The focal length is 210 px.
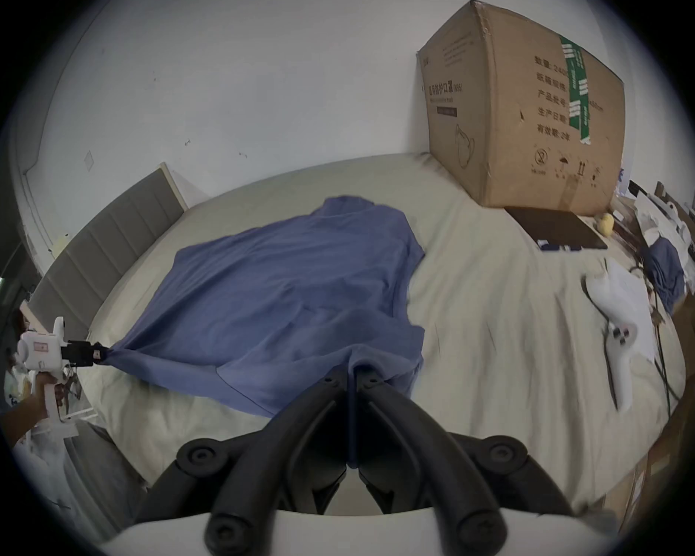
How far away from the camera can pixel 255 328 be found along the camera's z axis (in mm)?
265

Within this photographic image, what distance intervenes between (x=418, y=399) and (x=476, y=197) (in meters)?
0.478

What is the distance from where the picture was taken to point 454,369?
192mm

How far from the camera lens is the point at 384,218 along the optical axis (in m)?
0.393

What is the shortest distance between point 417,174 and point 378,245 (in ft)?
1.417

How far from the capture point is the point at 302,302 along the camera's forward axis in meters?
0.281

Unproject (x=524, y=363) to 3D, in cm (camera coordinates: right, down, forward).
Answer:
(19.9, 9.6, 17.0)

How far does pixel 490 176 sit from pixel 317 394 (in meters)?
0.511

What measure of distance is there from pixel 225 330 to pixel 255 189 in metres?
0.803

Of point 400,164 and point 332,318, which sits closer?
point 332,318

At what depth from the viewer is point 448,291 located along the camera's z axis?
10.46 inches

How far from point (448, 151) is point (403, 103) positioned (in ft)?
1.240

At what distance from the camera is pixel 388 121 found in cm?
77.4

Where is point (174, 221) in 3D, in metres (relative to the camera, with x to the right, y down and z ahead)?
(-1.096, -0.364, 1.014)

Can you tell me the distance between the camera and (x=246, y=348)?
24.4cm

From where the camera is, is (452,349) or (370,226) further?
(370,226)

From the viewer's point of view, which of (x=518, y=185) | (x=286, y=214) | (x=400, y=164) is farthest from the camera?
(x=400, y=164)

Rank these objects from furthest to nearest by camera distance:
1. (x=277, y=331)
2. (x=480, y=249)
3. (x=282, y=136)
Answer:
(x=282, y=136) → (x=480, y=249) → (x=277, y=331)

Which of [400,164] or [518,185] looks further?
[400,164]

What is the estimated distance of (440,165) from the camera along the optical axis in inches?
26.14

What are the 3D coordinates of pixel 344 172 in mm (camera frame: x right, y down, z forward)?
(-11, -403, 739)

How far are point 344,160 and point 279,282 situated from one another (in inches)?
32.16

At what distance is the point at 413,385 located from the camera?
0.191m
